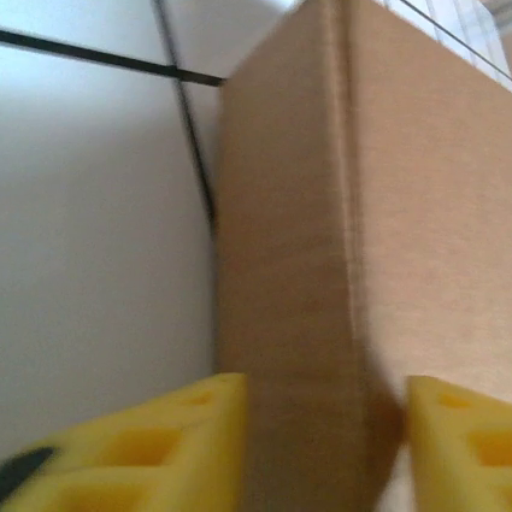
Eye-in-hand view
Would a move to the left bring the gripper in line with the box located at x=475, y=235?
No
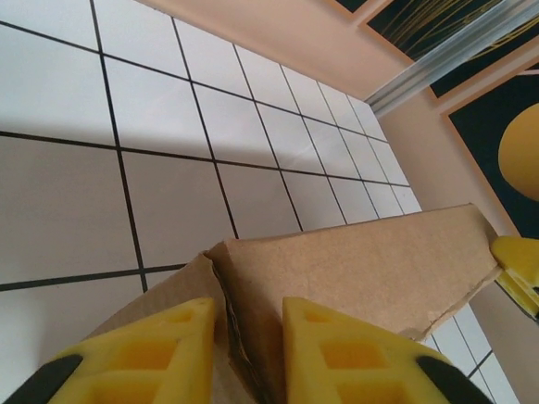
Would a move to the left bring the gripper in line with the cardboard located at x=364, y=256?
No
